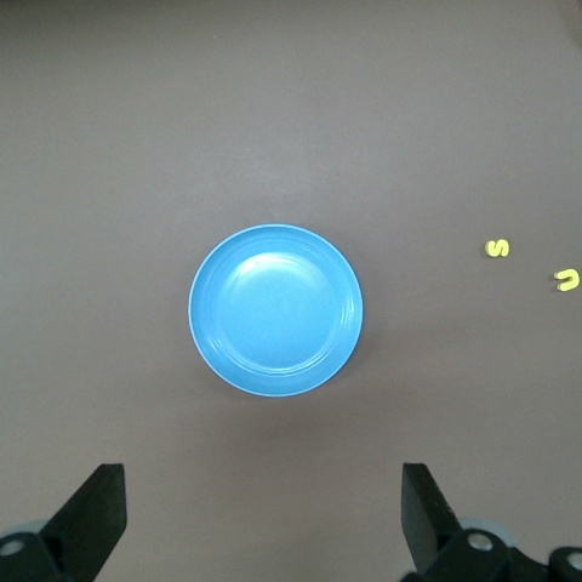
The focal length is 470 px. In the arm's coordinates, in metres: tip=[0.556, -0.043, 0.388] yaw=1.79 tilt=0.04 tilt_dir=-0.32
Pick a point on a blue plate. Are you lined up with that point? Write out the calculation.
Blue plate: at (275, 306)
Going straight down, the gripper lands at: (292, 309)
Gap right in the picture ≈ -0.020 m
Gap up in the picture ≈ 0.004 m
Picture right, in the arm's axes = (cos(yaw), sin(yaw)) = (cos(1.79), sin(1.79)) = (-0.217, 0.976)
Picture up, in the arm's axes = (-sin(yaw), cos(yaw)) = (-0.976, -0.217)
Move = gap right * picture right + gap up * picture up = -0.020 * (-0.217, 0.976) + 0.004 * (-0.976, -0.217) = (0.000, -0.020) m
Target = tip + move = (0.556, -0.043) + (0.000, -0.020) = (0.556, -0.063) m
Length of the move = sqrt(0.000^2 + (-0.020)^2) = 0.02000 m
Lined up (within 0.02 m)? 0.02000 >= 0.02, so no
